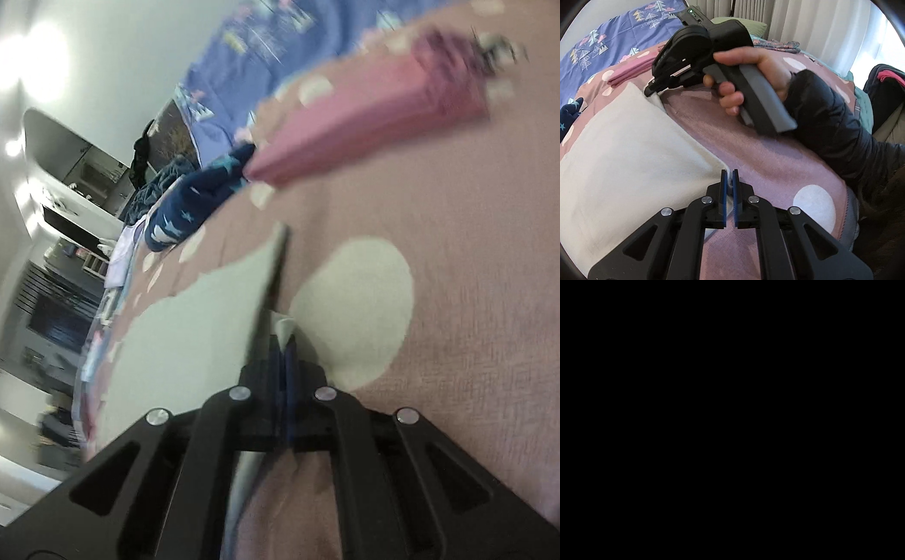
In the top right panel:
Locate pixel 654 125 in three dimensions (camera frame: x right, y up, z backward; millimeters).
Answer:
(-91, 17, -139)

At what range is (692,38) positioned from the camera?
0.093 m

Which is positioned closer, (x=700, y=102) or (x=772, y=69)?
(x=772, y=69)

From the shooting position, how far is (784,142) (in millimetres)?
155

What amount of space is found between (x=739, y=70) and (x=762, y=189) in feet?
0.406

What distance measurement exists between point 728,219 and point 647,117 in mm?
152

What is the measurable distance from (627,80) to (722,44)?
27.5cm

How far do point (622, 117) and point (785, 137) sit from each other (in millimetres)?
235

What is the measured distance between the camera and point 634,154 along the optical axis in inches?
4.75

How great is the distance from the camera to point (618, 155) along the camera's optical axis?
0.388 feet

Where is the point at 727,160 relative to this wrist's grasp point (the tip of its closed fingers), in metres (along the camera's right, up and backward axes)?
(-0.004, 0.014, -0.004)

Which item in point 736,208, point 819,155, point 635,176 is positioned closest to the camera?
point 736,208

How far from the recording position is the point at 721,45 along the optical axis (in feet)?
0.360

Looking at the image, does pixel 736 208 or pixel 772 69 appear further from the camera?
pixel 772 69

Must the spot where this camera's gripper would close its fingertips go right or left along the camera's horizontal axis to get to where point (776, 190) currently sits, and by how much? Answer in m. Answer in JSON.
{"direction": "right", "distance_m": 0.046}

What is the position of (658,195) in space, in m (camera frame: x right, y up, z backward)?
(-0.065, -0.049, -0.098)

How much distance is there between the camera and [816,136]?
135mm

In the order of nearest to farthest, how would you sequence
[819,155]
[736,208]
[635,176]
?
1. [736,208]
2. [635,176]
3. [819,155]

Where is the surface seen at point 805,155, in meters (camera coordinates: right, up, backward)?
(0.092, -0.018, -0.146)

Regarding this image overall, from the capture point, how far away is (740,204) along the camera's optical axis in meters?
0.077

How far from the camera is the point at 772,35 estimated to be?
765 millimetres

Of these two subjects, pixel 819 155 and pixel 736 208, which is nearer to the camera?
pixel 736 208

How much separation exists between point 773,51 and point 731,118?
0.959ft

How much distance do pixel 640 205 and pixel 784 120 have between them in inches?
6.34

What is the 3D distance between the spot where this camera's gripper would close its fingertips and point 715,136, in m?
0.046

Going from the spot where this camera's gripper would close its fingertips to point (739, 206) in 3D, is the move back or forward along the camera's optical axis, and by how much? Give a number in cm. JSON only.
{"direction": "back", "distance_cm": 5.5}

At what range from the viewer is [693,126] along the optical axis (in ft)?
0.504
